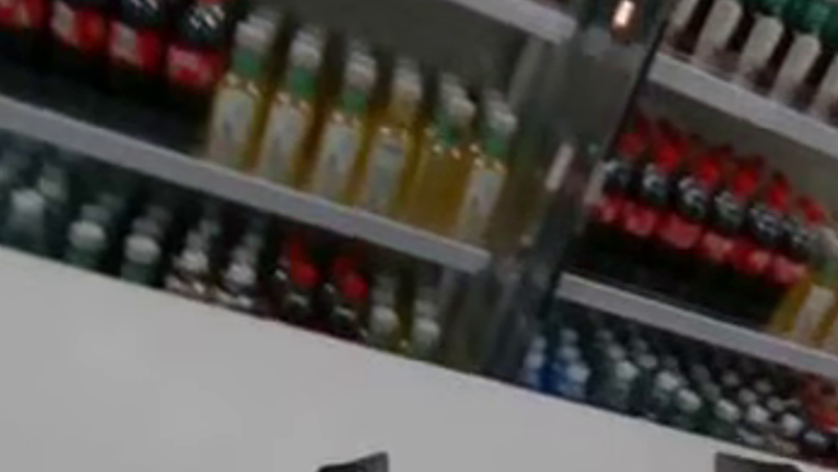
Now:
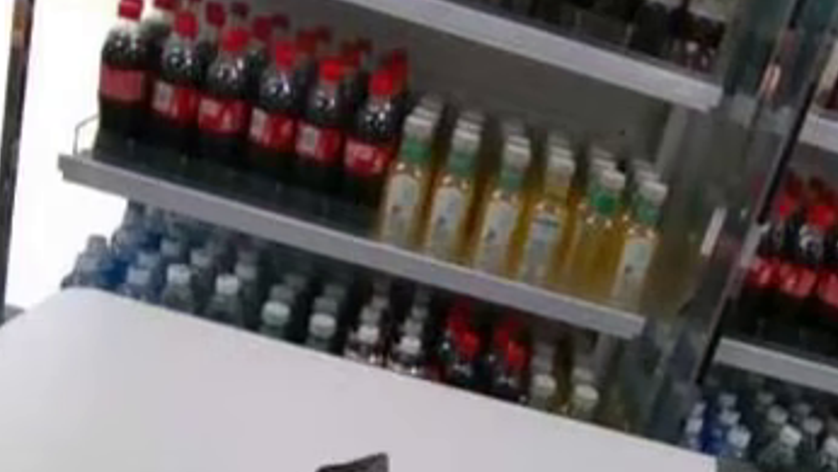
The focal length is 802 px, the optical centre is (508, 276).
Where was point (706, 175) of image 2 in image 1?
[556, 109]
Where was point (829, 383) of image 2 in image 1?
[665, 321]
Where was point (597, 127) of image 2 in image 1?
[446, 51]
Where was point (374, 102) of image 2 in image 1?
[202, 6]
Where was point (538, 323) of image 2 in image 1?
[381, 254]
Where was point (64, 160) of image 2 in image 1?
out of view
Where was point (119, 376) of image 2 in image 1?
out of view
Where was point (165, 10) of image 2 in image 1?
out of view
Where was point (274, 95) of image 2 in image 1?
out of view
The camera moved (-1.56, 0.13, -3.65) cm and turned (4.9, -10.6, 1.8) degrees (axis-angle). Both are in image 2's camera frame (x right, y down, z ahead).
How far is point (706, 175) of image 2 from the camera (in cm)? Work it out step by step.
Match in image 1: (556, 109)
Lens distortion: small
With the camera's turn undone = (556, 109) rotated by (-4.9, 10.6, -1.8) degrees = (702, 172)
Shift in x = 702 - 706 = -4 px, too small to triangulate
Depth ≈ 113.2 cm
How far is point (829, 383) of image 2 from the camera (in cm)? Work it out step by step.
Match in image 1: (665, 321)
Lens distortion: small
With the camera's turn undone = (665, 321) rotated by (-4.9, 10.6, -1.8) degrees = (832, 387)
Shift in y = 387 - 383 = 4 px, too small to triangulate
Depth ≈ 125.1 cm
